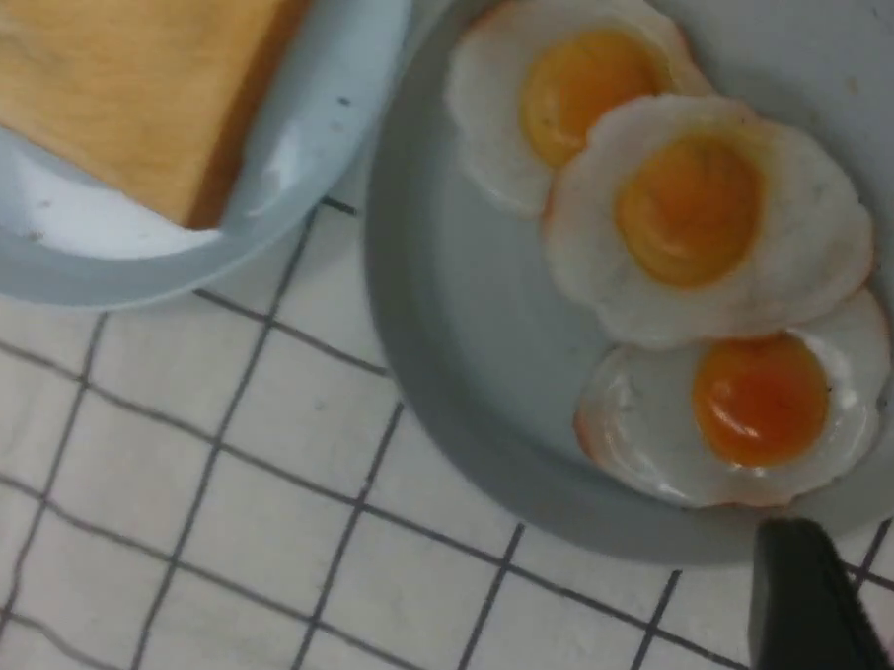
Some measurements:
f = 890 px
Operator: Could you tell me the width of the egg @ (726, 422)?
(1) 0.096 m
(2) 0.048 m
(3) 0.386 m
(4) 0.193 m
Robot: (2)
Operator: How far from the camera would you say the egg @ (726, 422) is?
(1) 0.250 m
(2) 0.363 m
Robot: (1)
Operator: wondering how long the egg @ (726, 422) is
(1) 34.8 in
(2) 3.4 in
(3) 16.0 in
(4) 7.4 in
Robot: (2)
